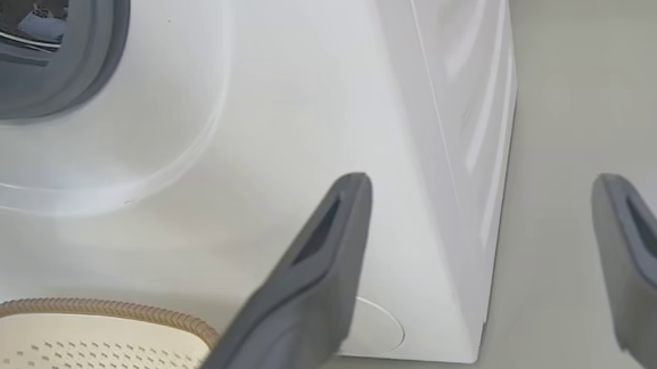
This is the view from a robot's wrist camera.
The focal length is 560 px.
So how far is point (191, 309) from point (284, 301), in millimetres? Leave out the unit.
484
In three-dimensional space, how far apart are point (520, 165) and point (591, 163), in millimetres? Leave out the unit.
83
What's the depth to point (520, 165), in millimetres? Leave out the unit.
642
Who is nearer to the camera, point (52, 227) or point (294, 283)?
point (294, 283)
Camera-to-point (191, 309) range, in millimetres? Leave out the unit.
539
